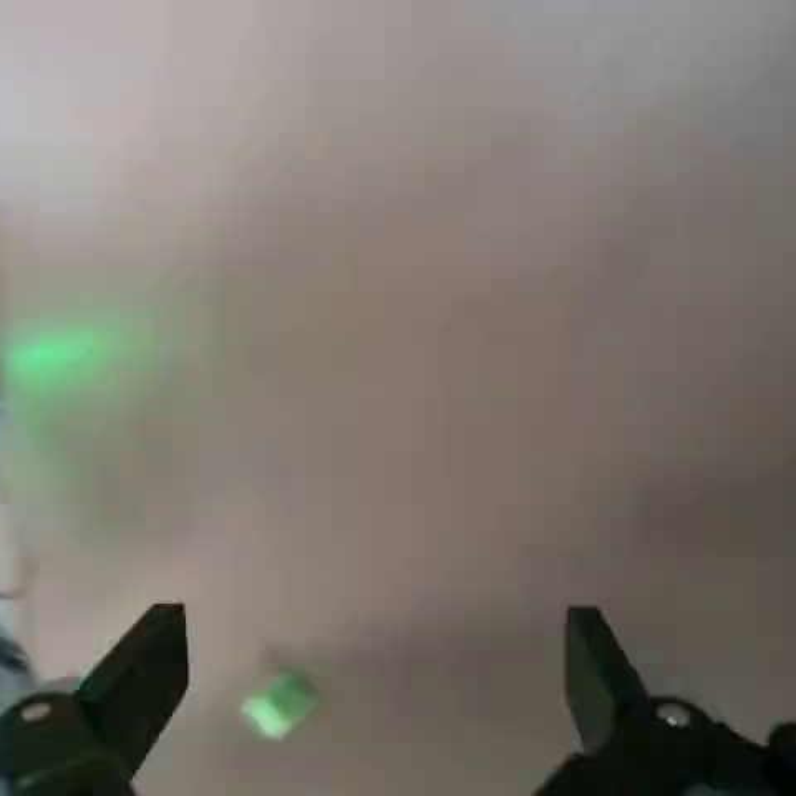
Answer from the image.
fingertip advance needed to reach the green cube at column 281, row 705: 15.6 cm
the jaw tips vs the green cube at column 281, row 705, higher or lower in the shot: higher
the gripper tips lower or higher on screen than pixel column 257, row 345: lower
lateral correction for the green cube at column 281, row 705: 6.2 cm to the left
